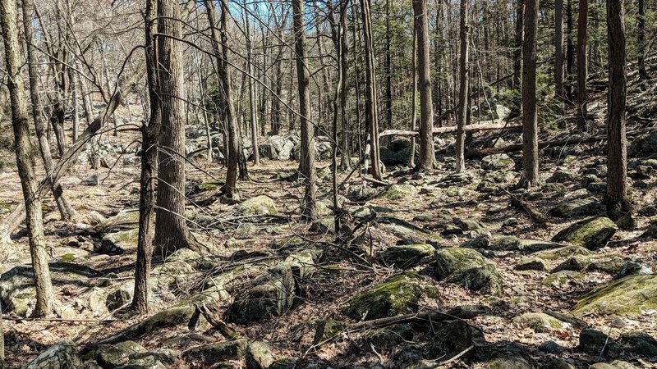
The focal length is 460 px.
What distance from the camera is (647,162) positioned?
35.2 feet

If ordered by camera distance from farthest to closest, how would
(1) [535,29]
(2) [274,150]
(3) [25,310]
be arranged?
(2) [274,150]
(1) [535,29]
(3) [25,310]

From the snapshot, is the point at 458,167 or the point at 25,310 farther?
the point at 458,167

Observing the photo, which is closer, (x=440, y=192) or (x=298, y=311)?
(x=298, y=311)

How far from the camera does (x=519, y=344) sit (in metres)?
4.17

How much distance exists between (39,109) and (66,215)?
112 inches

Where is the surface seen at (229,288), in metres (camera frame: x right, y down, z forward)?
(-1.39, 1.46, 6.40)

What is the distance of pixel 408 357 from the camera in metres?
4.20

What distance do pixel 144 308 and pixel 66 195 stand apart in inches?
492

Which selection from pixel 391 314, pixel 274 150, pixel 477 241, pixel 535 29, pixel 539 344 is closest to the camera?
pixel 539 344

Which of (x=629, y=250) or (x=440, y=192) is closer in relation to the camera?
(x=629, y=250)

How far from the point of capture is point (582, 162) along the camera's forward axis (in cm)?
1319

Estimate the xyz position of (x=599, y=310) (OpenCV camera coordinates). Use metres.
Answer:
(2.78, 1.29, 4.69)

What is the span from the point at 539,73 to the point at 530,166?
28.1ft

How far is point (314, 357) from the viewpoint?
449 centimetres

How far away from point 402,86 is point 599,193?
2265 cm

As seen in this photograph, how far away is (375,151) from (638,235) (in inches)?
331

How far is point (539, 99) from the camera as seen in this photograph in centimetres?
1780

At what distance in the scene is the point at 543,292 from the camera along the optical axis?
222 inches

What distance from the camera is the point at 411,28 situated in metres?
22.1

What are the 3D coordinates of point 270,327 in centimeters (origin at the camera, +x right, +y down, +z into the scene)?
(-70, 173, 550)

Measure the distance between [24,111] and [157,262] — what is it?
11.0 feet

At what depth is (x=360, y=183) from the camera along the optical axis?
51.0 feet
